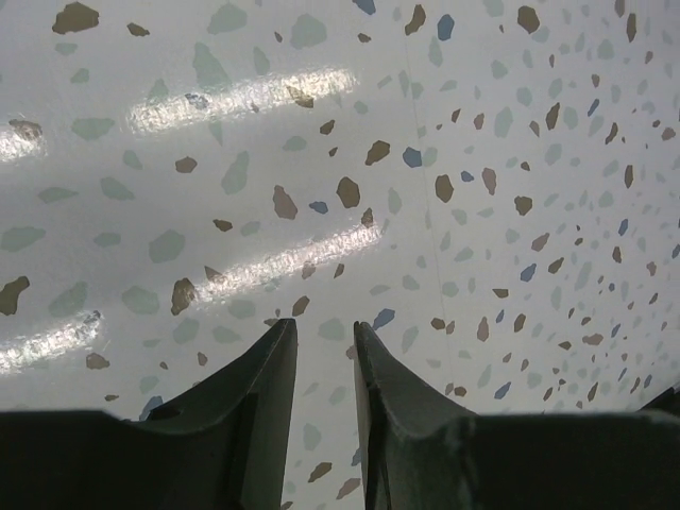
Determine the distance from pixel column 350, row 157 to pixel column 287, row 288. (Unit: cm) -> roughly 8.5 centimeters
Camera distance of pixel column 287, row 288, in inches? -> Pixel column 287, row 288 sits about 9.6 inches away.
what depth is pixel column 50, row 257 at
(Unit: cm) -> Estimated at 19.0 centimeters.
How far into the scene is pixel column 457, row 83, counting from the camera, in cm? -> It's 26.5 centimeters away.
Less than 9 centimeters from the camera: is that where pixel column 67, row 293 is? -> no
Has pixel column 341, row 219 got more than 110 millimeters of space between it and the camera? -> yes
